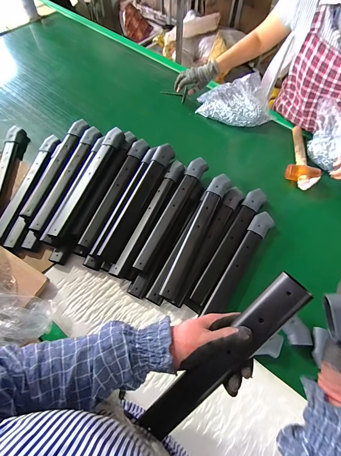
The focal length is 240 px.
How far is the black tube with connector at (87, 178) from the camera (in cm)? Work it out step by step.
Edge pixels: (119, 129), (53, 237)
Real span ≈ 36.8 cm
Span in pixels = √((119 - 53)² + (237 - 129)²) = 127 px
Distance = focal length × real span / span in pixels = 240 × 36.8 / 127 = 69.5 cm
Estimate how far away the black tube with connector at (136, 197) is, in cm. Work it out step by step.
Edge pixels: (170, 145), (104, 261)
Real span ≈ 36.9 cm
Span in pixels = √((170 - 104)² + (261 - 145)²) = 133 px
Distance = focal length × real span / span in pixels = 240 × 36.9 / 133 = 66.6 cm
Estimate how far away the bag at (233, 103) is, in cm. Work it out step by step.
Edge pixels: (195, 111), (269, 111)
Real span ≈ 27.5 cm
Span in pixels = 269 - 195 = 74 px
Distance = focal length × real span / span in pixels = 240 × 27.5 / 74 = 89.2 cm
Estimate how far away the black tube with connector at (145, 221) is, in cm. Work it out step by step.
Edge pixels: (181, 164), (115, 276)
Real span ≈ 36.2 cm
Span in pixels = √((181 - 115)² + (276 - 164)²) = 130 px
Distance = focal length × real span / span in pixels = 240 × 36.2 / 130 = 66.8 cm
